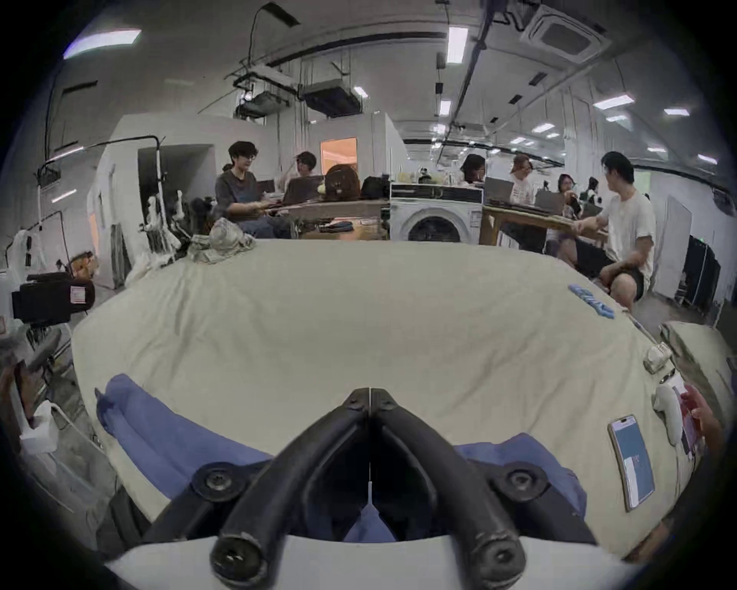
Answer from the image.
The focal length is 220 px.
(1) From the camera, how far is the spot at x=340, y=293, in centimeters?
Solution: 51.2cm
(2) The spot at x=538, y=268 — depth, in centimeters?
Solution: 65.7cm
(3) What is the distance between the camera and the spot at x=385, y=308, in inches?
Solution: 17.5in
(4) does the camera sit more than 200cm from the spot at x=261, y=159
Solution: yes
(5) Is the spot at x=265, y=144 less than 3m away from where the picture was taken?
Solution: no
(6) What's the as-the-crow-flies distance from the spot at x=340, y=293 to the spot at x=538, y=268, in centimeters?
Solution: 72.7cm
